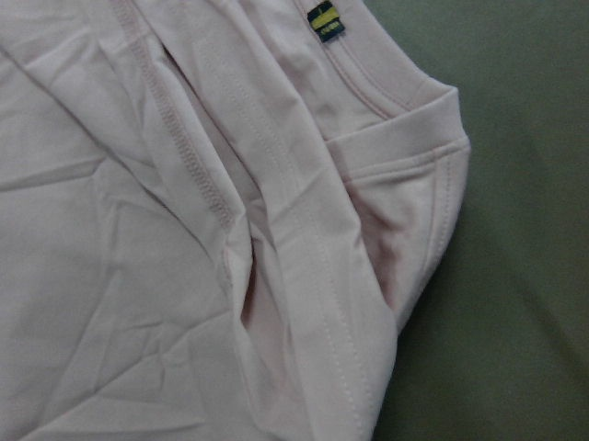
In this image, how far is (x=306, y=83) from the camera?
0.189m

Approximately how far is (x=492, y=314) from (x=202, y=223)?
0.426 ft

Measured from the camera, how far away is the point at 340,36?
0.187 meters

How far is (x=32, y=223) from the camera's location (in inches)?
7.94

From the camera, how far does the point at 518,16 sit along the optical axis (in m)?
0.179

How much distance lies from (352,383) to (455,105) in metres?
0.122

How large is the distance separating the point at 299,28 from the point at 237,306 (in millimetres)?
125

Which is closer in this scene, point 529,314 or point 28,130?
point 529,314

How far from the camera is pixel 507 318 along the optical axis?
0.175 metres

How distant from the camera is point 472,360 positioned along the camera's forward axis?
0.576 feet

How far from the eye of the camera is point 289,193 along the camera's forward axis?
0.612ft

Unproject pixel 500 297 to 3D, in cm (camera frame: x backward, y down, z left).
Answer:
(-17.6, 3.2, -8.4)

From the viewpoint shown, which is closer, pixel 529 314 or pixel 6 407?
pixel 529 314

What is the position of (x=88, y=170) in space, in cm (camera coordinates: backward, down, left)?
(-20.0, -2.3, 9.7)

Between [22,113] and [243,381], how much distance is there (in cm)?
16.5

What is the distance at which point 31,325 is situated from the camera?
200 millimetres

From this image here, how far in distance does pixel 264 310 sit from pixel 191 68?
11.3 centimetres

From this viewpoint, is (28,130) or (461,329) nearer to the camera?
(461,329)

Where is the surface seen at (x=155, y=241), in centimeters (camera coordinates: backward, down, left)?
(-19.5, 1.0, 6.4)

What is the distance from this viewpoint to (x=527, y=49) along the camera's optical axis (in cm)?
17.8

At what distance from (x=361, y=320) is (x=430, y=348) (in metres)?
0.035
